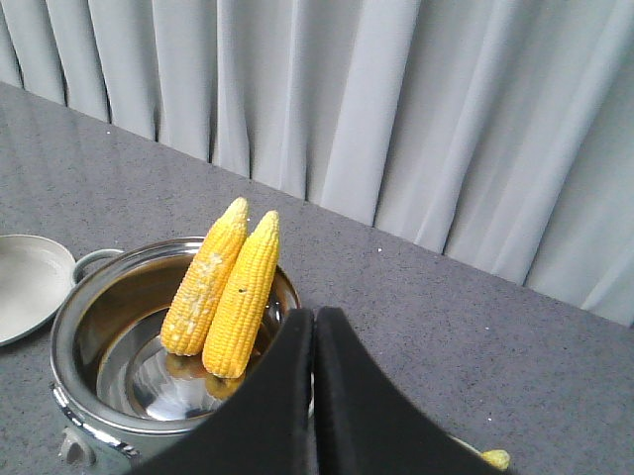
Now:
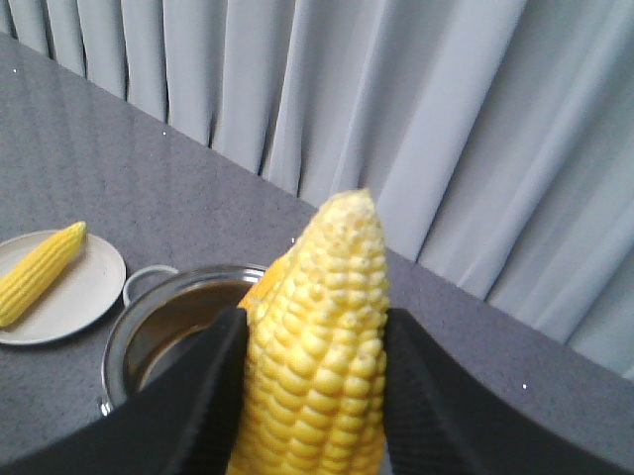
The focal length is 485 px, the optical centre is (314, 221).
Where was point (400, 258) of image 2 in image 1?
[357, 224]
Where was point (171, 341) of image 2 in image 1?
[127, 328]
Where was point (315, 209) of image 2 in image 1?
[269, 188]
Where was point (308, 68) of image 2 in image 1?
[240, 45]
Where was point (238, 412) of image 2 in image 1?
on the gripper
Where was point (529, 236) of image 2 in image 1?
[474, 182]
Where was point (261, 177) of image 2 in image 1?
[211, 164]
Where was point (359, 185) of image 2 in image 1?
[307, 157]
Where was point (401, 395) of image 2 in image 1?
on the gripper
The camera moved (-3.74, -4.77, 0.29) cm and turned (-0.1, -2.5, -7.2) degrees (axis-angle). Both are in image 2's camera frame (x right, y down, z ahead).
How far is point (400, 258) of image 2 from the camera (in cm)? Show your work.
In image 1: (357, 224)
Lens distortion: small
Without the rotation = (357, 224) rotated by (0.1, 2.5, 7.2) degrees = (378, 230)
Disparity in y = 230 - 258 = -28 px
Pixels from centre = 230 - 221 = 9 px
Depth = (focal length · move down - pixels from centre · move ahead) / disparity = (485 · (-4.77) - 9 · 0.29) / (-28) = (-2313.45 - 2.61) / (-28) = -2316.06 / (-28) = 82.7 cm
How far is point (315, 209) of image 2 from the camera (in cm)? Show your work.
In image 1: (269, 188)
Lens distortion: small
Without the rotation = (269, 188) rotated by (0.1, 2.5, 7.2) degrees = (295, 183)
Disparity in y = 183 - 209 = -26 px
Pixels from centre = 183 - 221 = -38 px
Depth = (focal length · move down - pixels from centre · move ahead) / disparity = (485 · (-4.77) - (-38) · 0.29) / (-26) = (-2313.45 - (-11.02)) / (-26) = -2302.43 / (-26) = 88.6 cm
